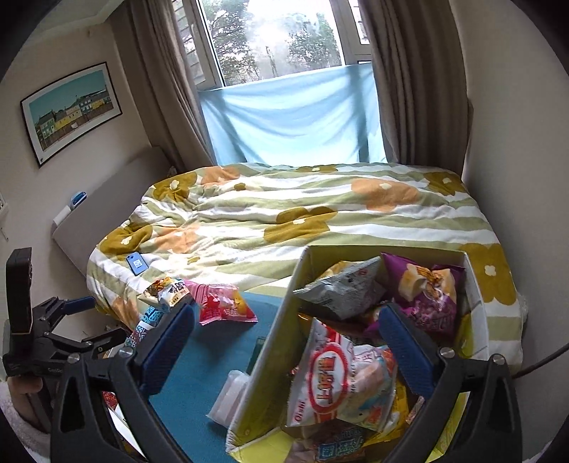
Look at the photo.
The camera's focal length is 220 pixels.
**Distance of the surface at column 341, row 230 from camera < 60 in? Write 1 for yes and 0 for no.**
1

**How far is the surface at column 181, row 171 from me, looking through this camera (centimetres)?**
153.1 cm

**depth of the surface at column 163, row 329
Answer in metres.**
0.079 m

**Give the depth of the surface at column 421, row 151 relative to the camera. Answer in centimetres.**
104.7 cm

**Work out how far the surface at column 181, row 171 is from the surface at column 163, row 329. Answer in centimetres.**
175.5 cm

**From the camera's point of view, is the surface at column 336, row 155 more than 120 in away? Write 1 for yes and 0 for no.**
0

